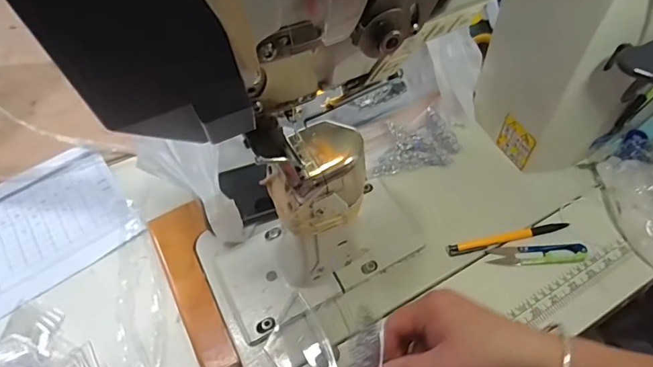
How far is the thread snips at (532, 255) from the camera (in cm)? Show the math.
Edge pixels: (488, 254), (588, 250)
Physical size across the line of sight ≈ 10.7 cm
Apparent size = √((588 - 488)² + (254 - 250)²) = 100 px
Focal length ≈ 450 px
Depth = focal length × physical size / apparent size = 450 × 10.7 / 100 = 48.1 cm
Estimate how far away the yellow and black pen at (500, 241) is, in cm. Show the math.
Edge pixels: (447, 252), (568, 224)
Physical size across the line of sight ≈ 13.7 cm
Apparent size = √((568 - 447)² + (252 - 224)²) = 124 px
Depth = focal length × physical size / apparent size = 450 × 13.7 / 124 = 49.7 cm
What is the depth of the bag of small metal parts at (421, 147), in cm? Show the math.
Edge pixels: (372, 166), (458, 152)
Physical size across the line of sight ≈ 10.8 cm
Apparent size = √((458 - 372)² + (166 - 152)²) = 87 px
Depth = focal length × physical size / apparent size = 450 × 10.8 / 87 = 55.9 cm
